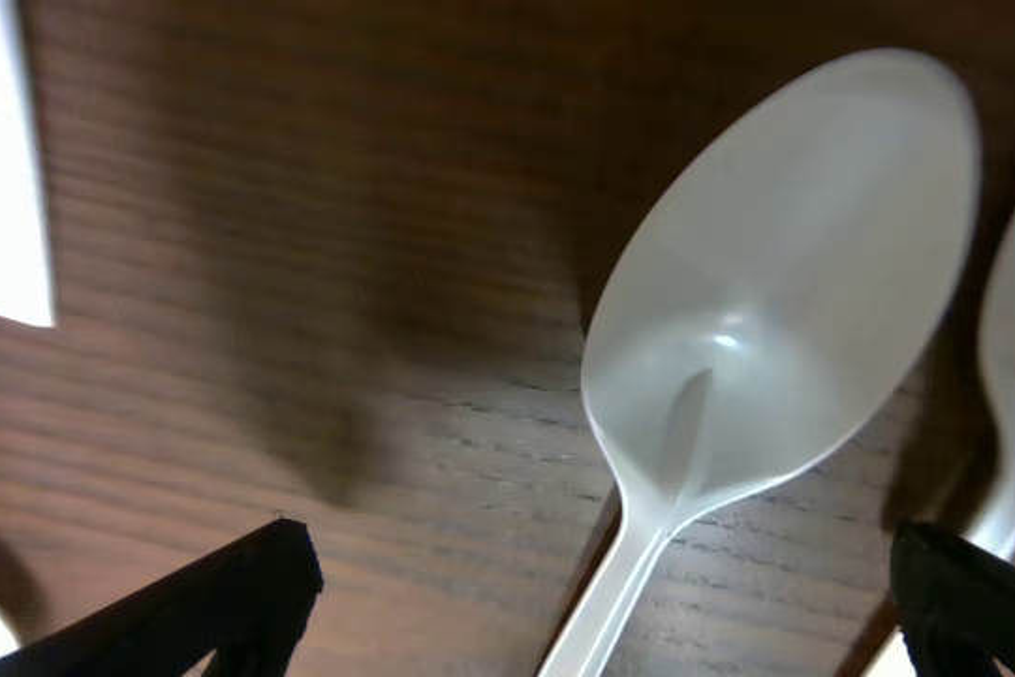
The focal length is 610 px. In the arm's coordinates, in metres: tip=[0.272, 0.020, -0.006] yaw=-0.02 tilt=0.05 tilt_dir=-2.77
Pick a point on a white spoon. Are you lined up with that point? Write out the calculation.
White spoon: pixel (777, 292)
Going straight down, the gripper lands at: (592, 518)
Offset right in the picture ≈ 0.023 m
Offset up in the picture ≈ 0.044 m
Picture right, in the arm's axes = (cos(yaw), sin(yaw)) = (cos(-0.02), sin(-0.02)) = (1.000, -0.020)
Picture up, in the arm's axes = (-sin(yaw), cos(yaw)) = (0.020, 1.000)
Move = offset right * picture right + offset up * picture up = 0.023 * (1.000, -0.020) + 0.044 * (0.020, 1.000) = (0.024, 0.044) m
Target = tip + move = (0.272, 0.020) + (0.024, 0.044) = (0.296, 0.064) m
Distance to move = sqrt(0.024^2 + 0.044^2) = 0.050 m
Lined up (within 0.02 m)? 0.050 >= 0.02, so no
